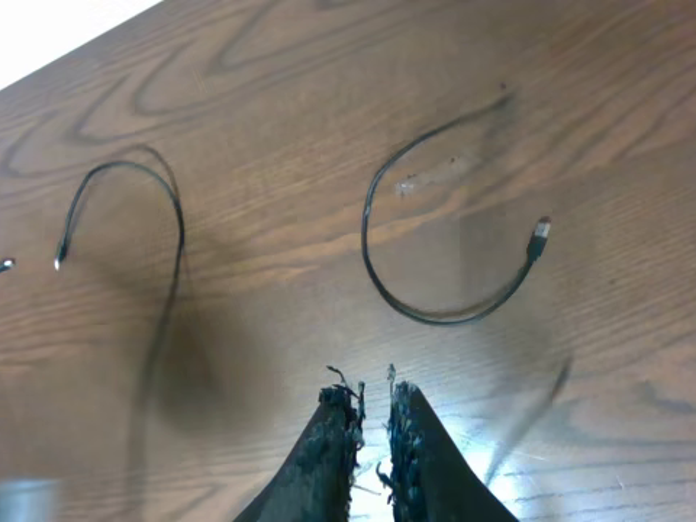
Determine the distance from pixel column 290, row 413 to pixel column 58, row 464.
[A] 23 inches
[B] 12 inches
B
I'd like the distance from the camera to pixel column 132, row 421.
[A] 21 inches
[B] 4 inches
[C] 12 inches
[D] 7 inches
A
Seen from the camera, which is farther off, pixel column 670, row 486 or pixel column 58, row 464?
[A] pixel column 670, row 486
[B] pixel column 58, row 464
B
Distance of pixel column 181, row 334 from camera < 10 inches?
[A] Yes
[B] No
B
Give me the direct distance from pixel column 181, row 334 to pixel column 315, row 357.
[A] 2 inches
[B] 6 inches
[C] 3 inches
B
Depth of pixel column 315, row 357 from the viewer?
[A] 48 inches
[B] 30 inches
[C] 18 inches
C
